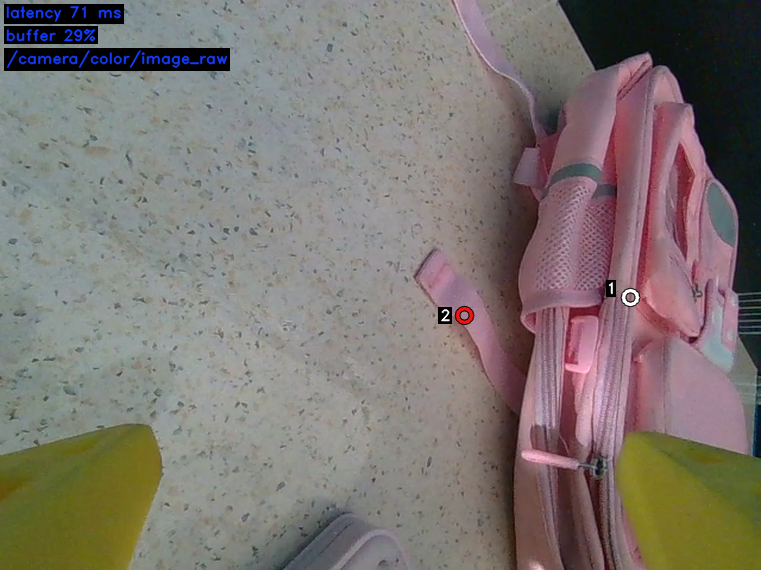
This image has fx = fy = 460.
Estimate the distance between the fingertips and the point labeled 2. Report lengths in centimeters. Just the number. 20.5
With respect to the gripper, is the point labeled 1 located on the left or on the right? right
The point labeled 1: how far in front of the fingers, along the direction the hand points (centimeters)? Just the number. 17.8
